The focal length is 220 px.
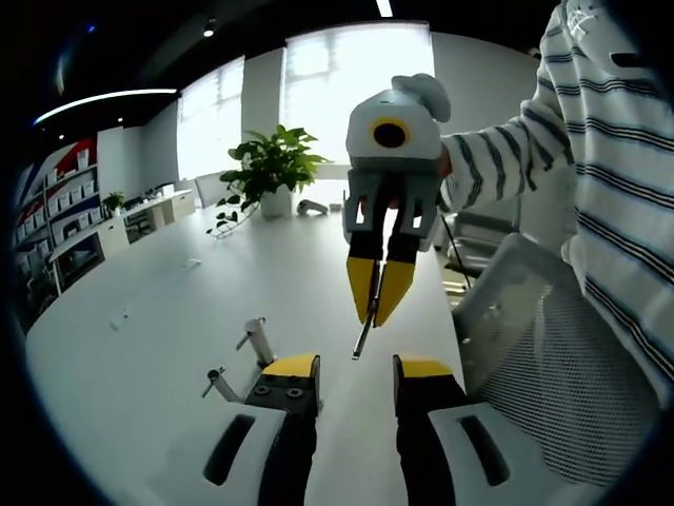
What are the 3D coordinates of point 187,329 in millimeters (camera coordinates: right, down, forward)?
(-263, 115, 271)

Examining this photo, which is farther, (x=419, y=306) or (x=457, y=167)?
(x=419, y=306)

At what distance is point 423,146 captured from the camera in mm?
145

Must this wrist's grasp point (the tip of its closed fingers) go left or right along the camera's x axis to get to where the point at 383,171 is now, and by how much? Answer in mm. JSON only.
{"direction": "right", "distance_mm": 24}

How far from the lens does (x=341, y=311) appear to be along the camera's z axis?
13.36 inches

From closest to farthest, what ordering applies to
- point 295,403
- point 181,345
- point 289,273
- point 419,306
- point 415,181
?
point 295,403
point 415,181
point 181,345
point 419,306
point 289,273

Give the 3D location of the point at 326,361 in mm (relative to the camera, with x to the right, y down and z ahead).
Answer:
(-31, 127, 251)

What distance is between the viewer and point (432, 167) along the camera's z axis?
162mm

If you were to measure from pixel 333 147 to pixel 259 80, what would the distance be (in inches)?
56.20

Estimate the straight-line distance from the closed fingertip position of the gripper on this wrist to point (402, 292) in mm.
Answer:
57

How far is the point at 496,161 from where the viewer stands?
8.52 inches

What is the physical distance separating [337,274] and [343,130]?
224.5 cm

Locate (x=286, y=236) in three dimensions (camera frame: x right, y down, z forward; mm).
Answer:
(-191, -61, 632)

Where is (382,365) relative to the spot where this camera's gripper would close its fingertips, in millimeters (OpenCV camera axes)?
(34, 72, 130)

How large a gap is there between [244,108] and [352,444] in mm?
3237

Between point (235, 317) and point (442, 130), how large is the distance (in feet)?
7.966

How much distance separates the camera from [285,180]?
71.0 cm

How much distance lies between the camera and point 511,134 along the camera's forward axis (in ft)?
0.684

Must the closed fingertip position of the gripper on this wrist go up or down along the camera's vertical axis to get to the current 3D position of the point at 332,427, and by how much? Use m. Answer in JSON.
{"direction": "down", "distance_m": 0.109}

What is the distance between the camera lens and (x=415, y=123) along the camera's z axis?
0.436ft

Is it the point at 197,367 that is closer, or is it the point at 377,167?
the point at 377,167

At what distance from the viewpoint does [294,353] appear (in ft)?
0.854

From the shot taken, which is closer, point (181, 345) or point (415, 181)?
point (415, 181)

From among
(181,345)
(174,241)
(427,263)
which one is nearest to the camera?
(181,345)

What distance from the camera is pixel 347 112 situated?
207.1 cm

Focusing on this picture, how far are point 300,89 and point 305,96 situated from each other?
0.138 metres

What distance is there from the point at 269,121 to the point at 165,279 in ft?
8.346
